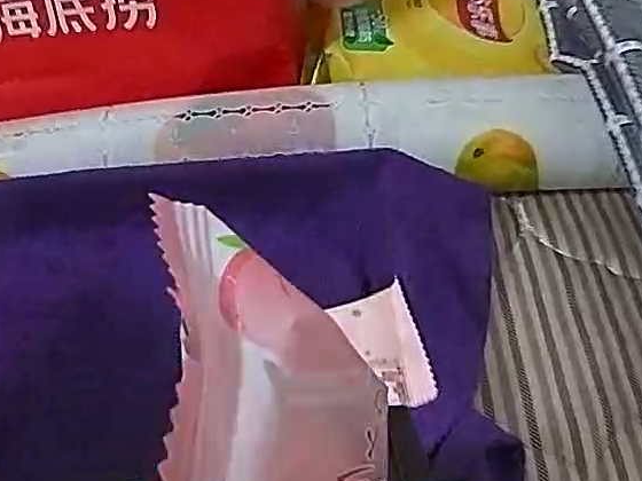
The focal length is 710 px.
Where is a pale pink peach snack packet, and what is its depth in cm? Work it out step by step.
Pixel: (278, 441)
Edge pixels: (172, 418), (387, 423)
Apparent size = √((387 - 172)² + (423 - 418)²) = 215 px
True size ≈ 3.0 cm
Depth = focal length × true size / apparent size = 710 × 3.0 / 215 = 9.9 cm
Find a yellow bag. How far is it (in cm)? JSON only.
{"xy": [380, 28], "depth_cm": 37.3}
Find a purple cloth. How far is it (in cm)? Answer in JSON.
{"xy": [16, 379], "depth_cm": 27.4}
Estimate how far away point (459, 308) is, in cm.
25.5
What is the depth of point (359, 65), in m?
0.360
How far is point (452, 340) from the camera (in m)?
0.239
